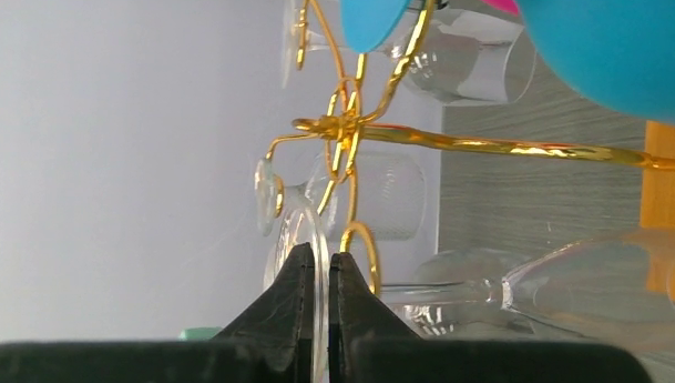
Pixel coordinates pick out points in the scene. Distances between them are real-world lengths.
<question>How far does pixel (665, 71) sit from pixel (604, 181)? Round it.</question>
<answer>14 inches</answer>
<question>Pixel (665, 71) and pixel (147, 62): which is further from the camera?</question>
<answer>pixel (147, 62)</answer>
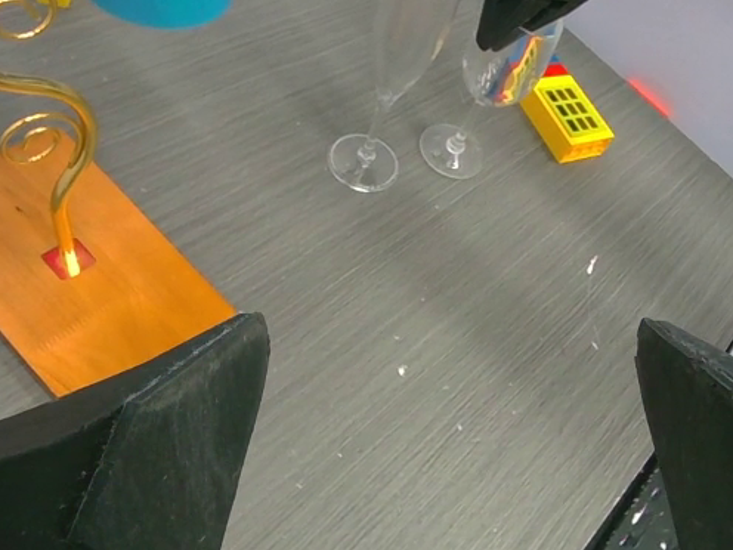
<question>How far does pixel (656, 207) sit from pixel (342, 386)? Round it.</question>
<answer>16 inches</answer>
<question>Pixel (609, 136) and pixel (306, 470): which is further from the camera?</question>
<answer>pixel (609, 136)</answer>
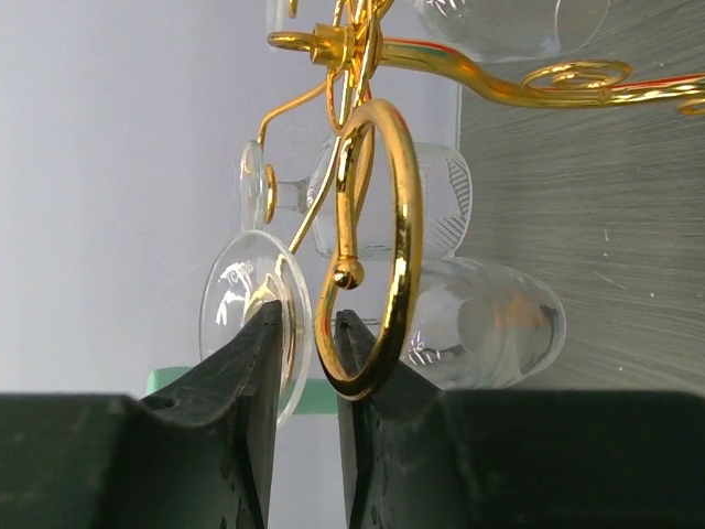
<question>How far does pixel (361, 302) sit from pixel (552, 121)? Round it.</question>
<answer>13 inches</answer>
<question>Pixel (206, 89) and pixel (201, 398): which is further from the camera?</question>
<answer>pixel (206, 89)</answer>
